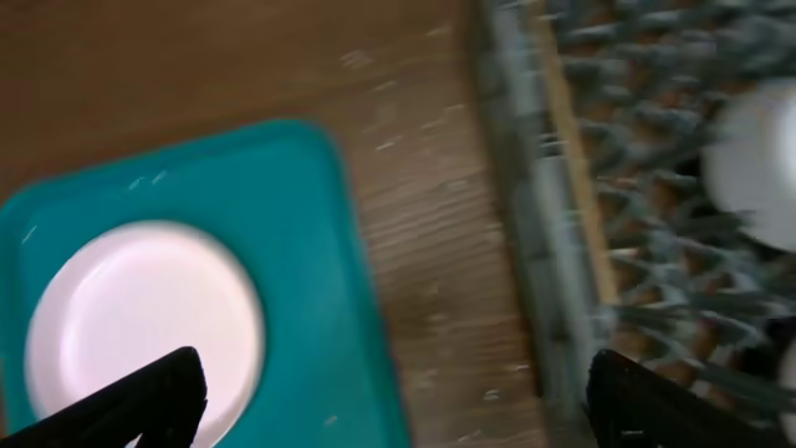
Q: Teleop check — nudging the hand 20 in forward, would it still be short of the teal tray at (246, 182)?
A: no
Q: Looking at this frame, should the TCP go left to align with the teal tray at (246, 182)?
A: yes
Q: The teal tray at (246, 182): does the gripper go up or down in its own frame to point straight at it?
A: down
